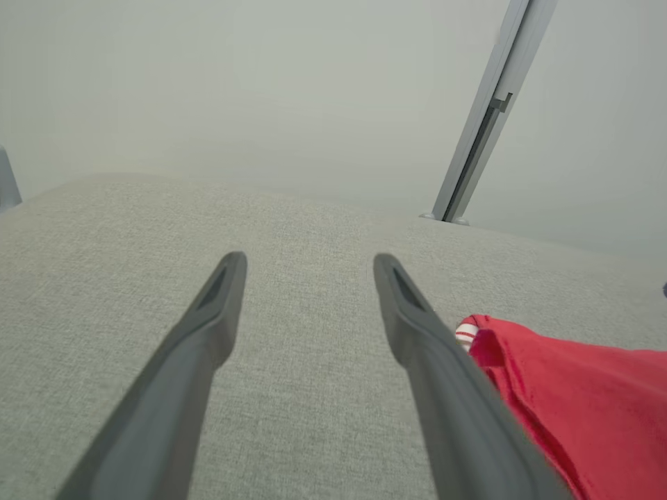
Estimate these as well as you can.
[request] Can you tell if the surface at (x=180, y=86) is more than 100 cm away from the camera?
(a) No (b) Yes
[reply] (a)
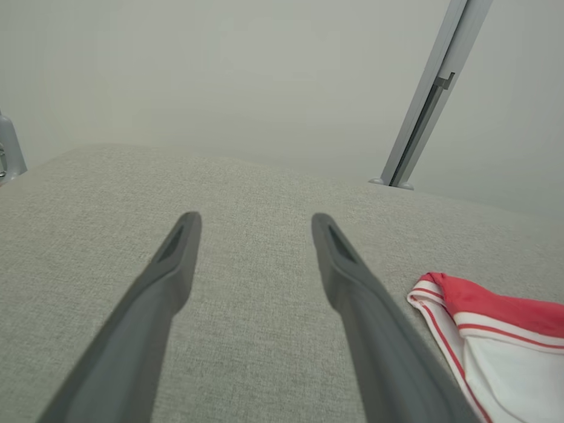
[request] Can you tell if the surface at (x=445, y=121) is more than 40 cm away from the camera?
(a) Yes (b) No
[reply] (a)
